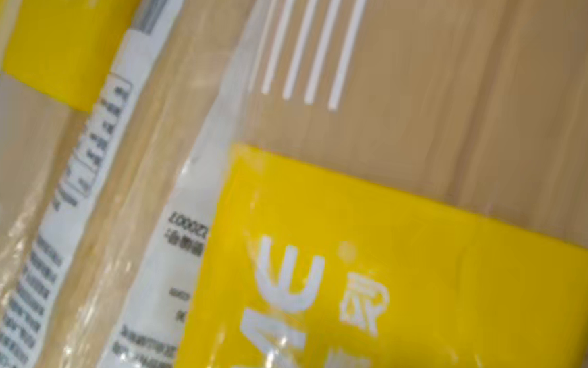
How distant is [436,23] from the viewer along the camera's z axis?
0.083m

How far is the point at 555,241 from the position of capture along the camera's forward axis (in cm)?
7.1

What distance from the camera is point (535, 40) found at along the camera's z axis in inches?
2.99

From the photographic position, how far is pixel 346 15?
92mm

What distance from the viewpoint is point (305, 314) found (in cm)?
8.3

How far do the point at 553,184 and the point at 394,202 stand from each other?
2.8 cm

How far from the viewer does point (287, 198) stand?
0.294 feet

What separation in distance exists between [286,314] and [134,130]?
6.4 centimetres

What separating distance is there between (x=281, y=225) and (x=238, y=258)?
0.011 metres

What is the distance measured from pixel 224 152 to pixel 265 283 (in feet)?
0.133

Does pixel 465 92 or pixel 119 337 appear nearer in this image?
pixel 465 92

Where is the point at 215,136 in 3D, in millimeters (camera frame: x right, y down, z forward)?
(-18, -10, 118)

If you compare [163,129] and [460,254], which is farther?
[163,129]

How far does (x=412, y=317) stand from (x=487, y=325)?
0.52 inches

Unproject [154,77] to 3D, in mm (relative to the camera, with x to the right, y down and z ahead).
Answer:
(-33, -24, 123)

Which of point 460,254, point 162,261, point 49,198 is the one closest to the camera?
point 460,254

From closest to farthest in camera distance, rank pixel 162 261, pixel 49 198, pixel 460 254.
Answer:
pixel 460 254, pixel 162 261, pixel 49 198

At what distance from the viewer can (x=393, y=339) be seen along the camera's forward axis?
7.7 centimetres

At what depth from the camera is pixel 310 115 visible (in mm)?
93

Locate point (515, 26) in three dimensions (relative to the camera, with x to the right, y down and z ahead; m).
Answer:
(0.039, -0.025, 0.077)

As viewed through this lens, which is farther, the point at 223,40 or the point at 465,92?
the point at 223,40

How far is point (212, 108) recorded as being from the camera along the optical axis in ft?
0.390
